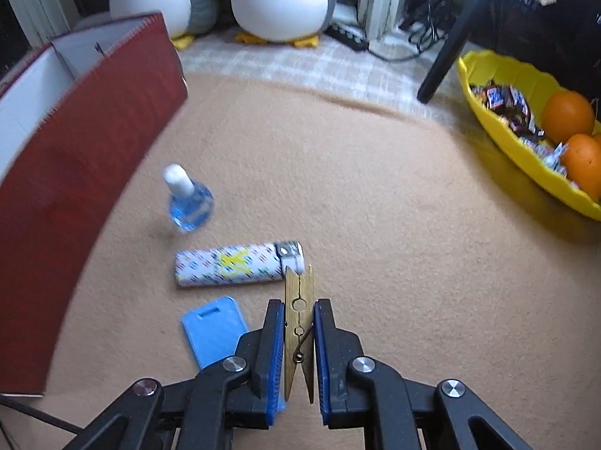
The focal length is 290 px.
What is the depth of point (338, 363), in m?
0.08
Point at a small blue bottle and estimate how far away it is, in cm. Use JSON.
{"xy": [191, 206], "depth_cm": 17.5}
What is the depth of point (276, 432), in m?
0.14
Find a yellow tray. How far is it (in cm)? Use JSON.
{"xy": [476, 68], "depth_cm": 23.7}
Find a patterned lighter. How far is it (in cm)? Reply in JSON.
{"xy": [254, 262], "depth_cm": 17.7}
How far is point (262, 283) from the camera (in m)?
0.18
